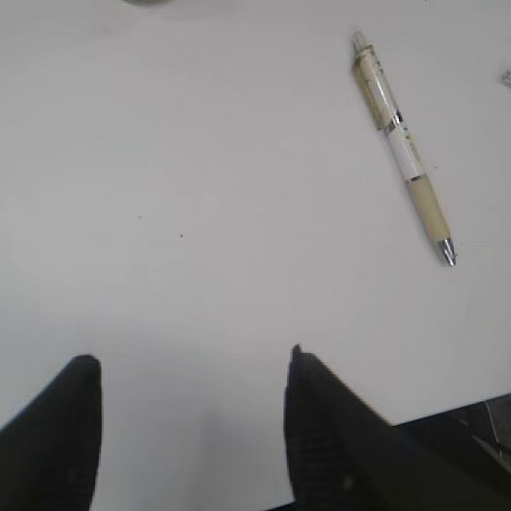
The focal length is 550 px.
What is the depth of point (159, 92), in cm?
32.5
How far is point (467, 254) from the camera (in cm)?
32.7
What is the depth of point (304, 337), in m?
0.314
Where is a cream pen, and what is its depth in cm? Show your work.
Position in the image: (400, 143)
Endpoints: (353, 37), (451, 266)
Apparent size = sqrt((451 - 353)^2 + (266 - 37)^2) = 249 px
Real size: about 14.8 cm
Depth = focal length * real size / apparent size = 550 * 14.8 / 249 = 32.7 cm
